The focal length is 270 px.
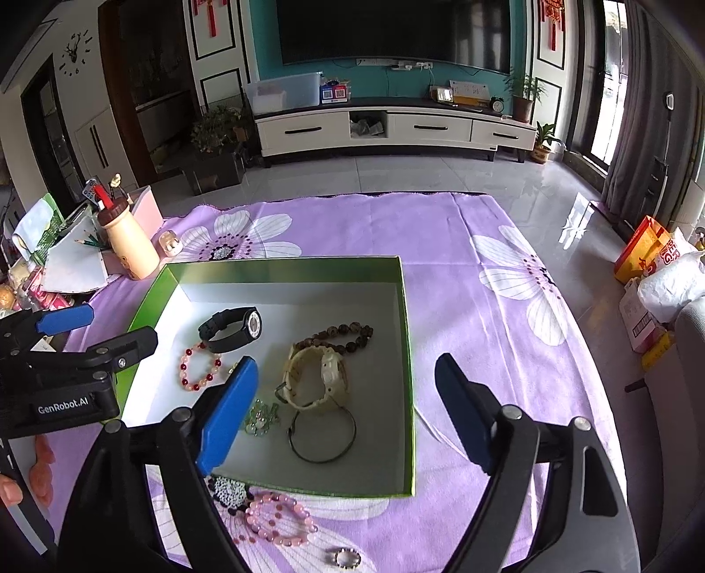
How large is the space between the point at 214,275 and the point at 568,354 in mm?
435

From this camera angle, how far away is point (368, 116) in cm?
158.2

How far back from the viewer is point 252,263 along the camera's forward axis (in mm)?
273

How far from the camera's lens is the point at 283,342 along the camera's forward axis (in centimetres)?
28.6

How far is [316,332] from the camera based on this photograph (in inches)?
11.49

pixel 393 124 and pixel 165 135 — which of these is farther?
pixel 165 135

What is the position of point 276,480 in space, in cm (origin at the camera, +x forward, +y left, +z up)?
(18.7, 6.3, -16.9)

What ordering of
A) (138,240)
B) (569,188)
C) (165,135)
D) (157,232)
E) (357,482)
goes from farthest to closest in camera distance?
(165,135) → (569,188) → (157,232) → (138,240) → (357,482)

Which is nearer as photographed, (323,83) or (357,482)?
(357,482)

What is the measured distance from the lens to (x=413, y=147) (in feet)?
5.641

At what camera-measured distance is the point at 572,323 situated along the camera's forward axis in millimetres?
266

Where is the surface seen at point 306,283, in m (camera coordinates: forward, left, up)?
(0.292, 0.045, 0.004)

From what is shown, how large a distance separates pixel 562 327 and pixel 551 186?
1.981m

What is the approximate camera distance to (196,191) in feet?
5.190

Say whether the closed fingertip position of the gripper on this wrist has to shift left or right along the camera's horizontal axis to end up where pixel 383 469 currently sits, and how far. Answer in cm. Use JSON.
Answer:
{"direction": "right", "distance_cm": 2.8}

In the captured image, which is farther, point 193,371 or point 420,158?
point 420,158

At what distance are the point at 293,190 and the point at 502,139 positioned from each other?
156.8 centimetres

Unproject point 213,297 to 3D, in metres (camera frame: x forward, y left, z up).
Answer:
(0.320, 0.174, -0.013)

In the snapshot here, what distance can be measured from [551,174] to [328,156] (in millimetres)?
1882

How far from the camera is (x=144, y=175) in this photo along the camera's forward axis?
6.456 ft

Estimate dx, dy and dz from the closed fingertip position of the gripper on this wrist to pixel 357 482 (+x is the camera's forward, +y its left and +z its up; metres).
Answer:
(0.054, -0.006, -0.127)

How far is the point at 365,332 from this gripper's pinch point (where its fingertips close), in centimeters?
15.2

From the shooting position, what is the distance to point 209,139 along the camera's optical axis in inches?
60.95

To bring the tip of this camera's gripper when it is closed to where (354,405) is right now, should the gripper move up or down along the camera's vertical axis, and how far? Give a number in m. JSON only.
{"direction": "down", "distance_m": 0.073}

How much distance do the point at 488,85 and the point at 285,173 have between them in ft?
5.675

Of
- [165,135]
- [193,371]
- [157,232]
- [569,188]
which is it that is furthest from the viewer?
[165,135]

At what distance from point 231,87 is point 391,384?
7.150 feet
